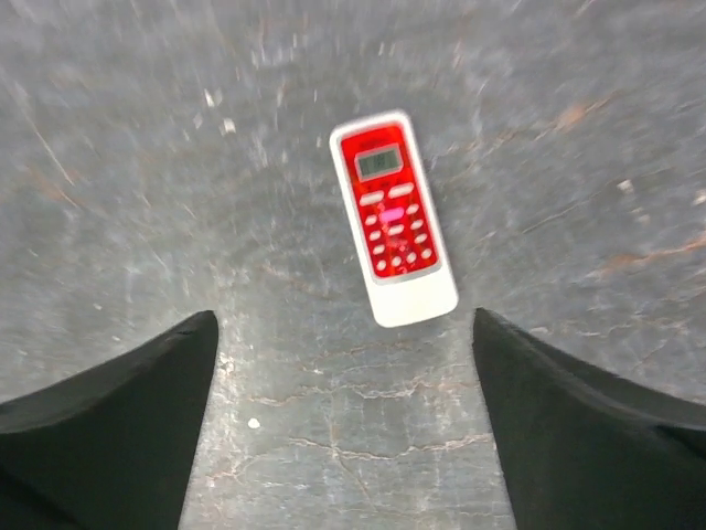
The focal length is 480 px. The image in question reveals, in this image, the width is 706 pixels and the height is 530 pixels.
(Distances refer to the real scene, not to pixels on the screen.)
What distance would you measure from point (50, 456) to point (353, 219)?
9.82 inches

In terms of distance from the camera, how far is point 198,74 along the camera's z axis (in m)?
0.337

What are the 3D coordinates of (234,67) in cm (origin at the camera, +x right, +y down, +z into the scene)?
(-8.4, -13.9, 33.5)

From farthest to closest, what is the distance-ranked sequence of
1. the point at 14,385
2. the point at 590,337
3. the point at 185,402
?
the point at 14,385 → the point at 590,337 → the point at 185,402

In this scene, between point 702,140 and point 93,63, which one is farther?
point 93,63

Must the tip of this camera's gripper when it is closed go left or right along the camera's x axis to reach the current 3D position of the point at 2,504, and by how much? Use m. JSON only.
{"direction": "left", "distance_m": 0.041}

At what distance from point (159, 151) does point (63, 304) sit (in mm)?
127

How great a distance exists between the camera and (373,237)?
30.1 centimetres

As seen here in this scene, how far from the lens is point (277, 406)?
316mm

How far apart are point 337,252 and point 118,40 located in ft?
0.737

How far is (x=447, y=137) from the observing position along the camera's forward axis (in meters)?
0.320

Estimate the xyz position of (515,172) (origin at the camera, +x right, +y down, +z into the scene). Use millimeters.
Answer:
(107, -61, 315)

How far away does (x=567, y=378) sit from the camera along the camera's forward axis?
0.300 feet

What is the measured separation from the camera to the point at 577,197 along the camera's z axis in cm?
31.0

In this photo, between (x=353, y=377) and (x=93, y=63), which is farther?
(x=93, y=63)

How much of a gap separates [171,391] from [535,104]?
29.7 centimetres

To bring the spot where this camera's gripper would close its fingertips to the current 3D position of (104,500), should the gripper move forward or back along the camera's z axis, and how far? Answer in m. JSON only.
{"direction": "back", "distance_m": 0.068}

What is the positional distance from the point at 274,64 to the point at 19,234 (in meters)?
0.220

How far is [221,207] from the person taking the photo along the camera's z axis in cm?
32.9

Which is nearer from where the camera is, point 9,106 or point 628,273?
point 628,273

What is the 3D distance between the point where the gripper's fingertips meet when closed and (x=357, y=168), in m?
0.176

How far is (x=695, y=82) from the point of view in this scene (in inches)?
12.20

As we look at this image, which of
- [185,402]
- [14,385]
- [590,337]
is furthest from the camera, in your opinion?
[14,385]

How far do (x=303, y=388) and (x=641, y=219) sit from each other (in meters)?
0.245

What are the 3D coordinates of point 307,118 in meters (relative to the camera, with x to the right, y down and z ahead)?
(-0.032, -0.101, 0.328)

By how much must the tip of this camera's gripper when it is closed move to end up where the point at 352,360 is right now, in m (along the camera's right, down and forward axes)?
(0.002, 0.045, 0.165)

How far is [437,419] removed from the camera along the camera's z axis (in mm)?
307
